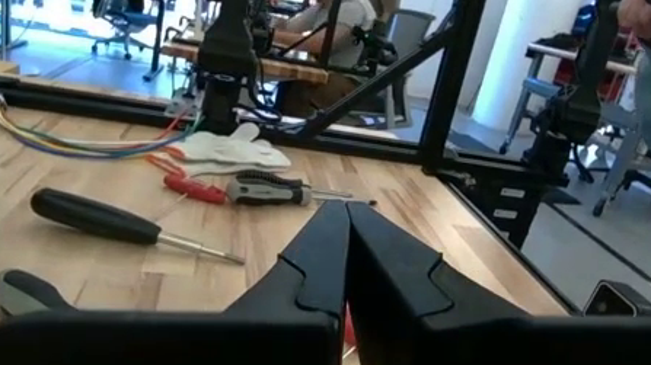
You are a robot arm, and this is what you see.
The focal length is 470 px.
I need to center on the black handle located at (22, 294). Shift left or right? Return JSON.
Answer: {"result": "left"}
From the gripper's perspective, how far above or below its aim is the black handle located at (22, 294) (mm)? Return JSON. Use signs: + is up.
Answer: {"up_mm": -154}
Distance the end effector must still advance to draw even with the black handle located at (22, 294) (mm)? Return JSON.
Answer: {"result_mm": 172}
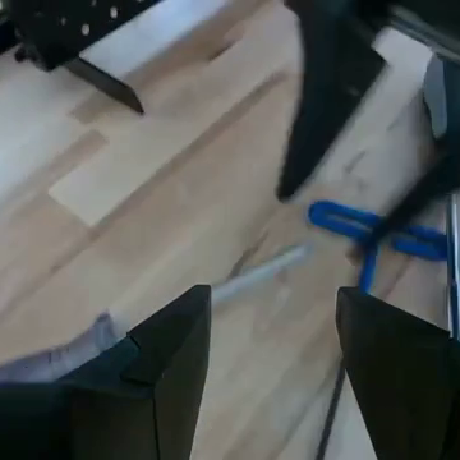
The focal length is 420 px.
I need to center on the thin metal shaft located at (452, 228). Shift left or right? Return JSON.
Answer: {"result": "right"}
Distance the end effector must still advance to draw even with the thin metal shaft located at (452, 228) (mm)? Return JSON.
Answer: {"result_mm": 126}
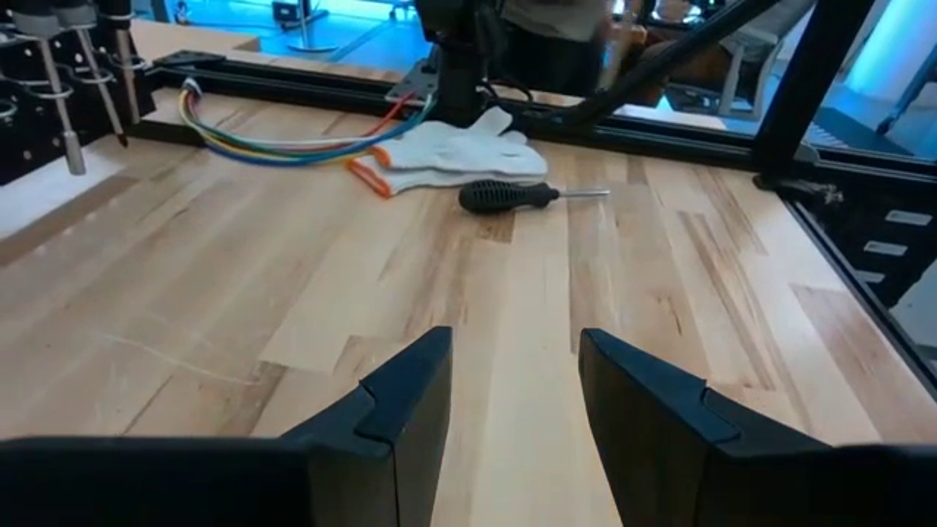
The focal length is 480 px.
I need to center on the black peg board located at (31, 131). Shift left or right? Return JSON.
Answer: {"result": "left"}
Distance the end effector must still advance to draw even with the black-handled screwdriver located at (489, 196) (mm)? Return JSON.
Answer: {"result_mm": 304}
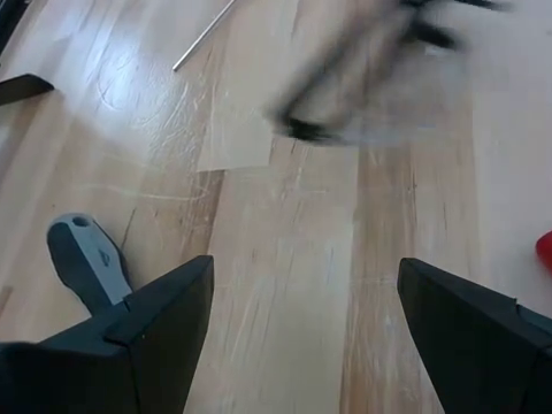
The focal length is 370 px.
I need to center on the thin metal shaft located at (192, 47). Shift left or right? Return JSON.
Answer: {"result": "left"}
Distance the end effector must still advance to draw even with the thin metal shaft located at (192, 47) (mm)? Return JSON.
Answer: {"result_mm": 184}
